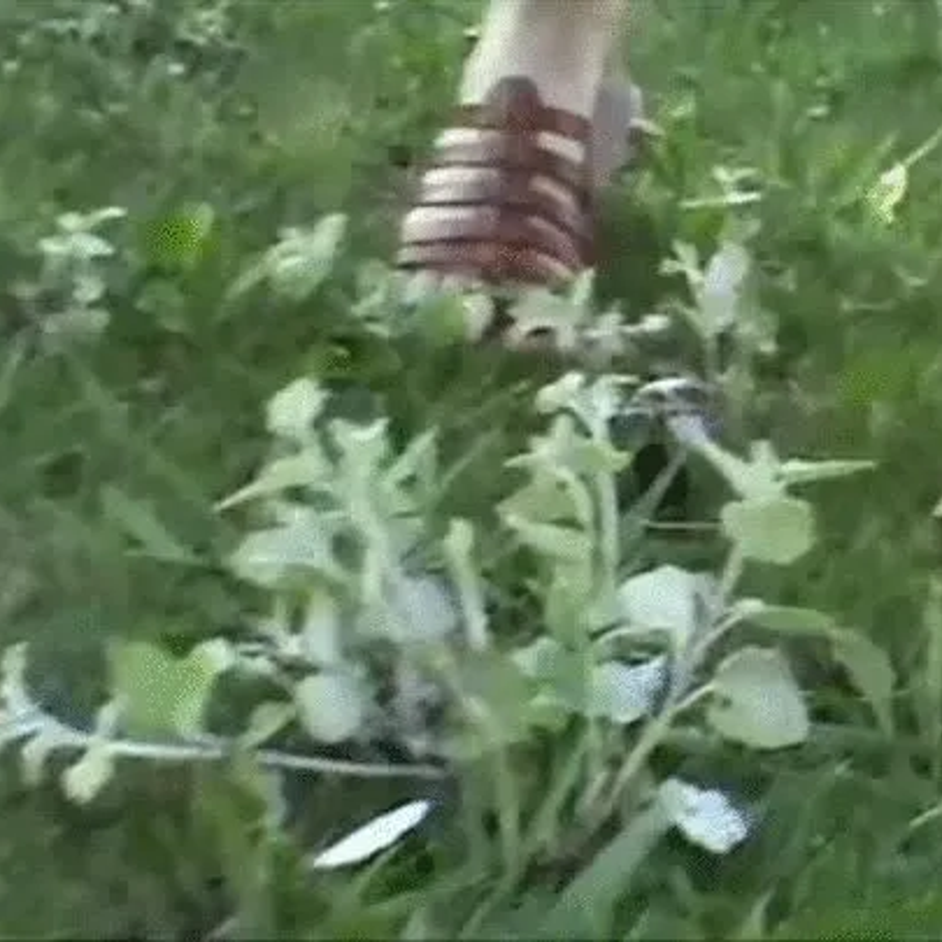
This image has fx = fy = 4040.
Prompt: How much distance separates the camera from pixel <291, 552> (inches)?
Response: Around 63.0 inches.

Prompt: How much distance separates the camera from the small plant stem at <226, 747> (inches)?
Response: Around 62.1 inches.

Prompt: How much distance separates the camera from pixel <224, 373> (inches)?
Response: Around 72.8 inches.

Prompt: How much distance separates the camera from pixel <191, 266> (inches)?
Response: Around 75.4 inches.

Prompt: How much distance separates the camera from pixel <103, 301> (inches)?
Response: Around 73.7 inches.

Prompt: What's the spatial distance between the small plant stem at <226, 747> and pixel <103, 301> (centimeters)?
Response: Best guess: 36.0 centimeters.

